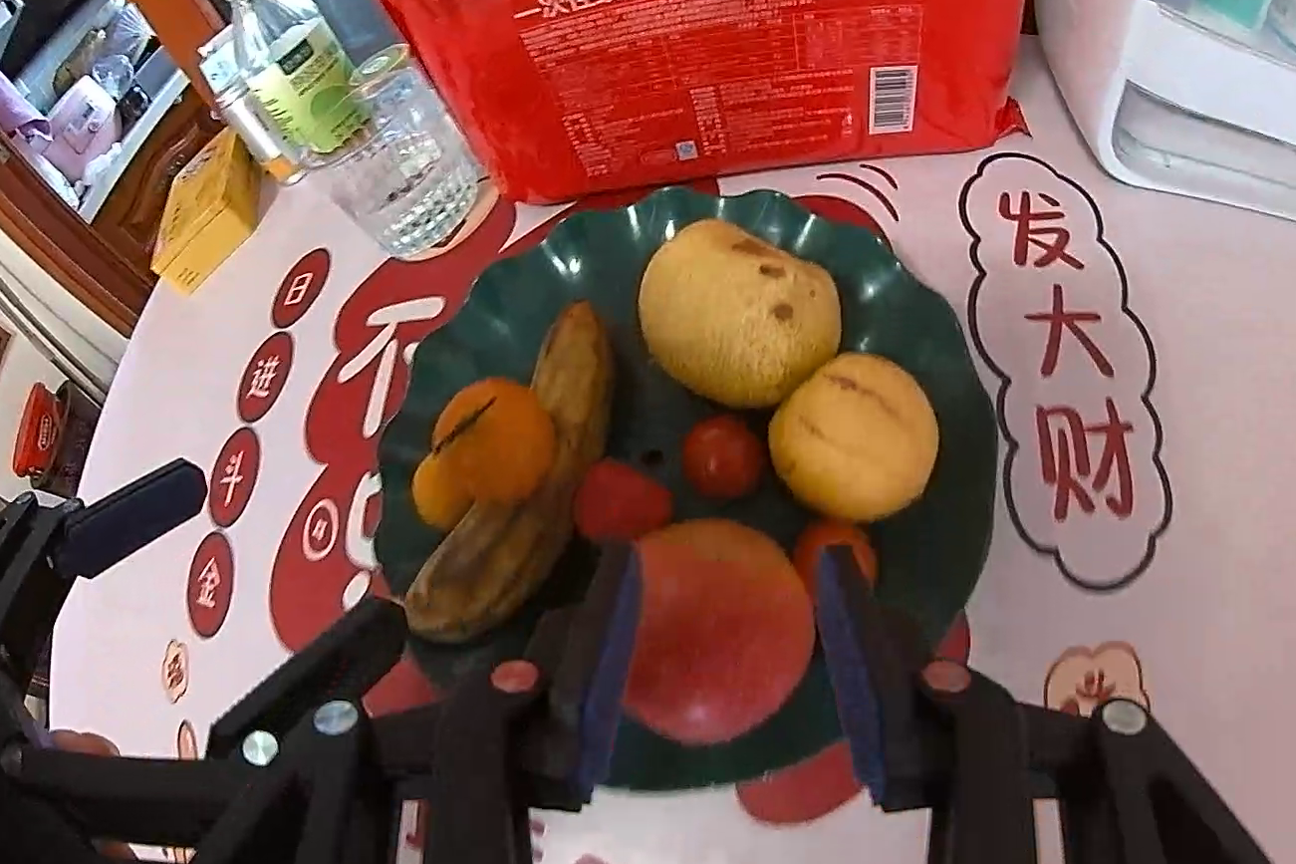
Edge to edge, the small red tomato at [722, 455] spans 0.030 metres.
The camera is separated from the dark green scalloped plate by 0.186 metres.
The camera is separated from the small red tomato at [722, 455] by 0.204 metres.
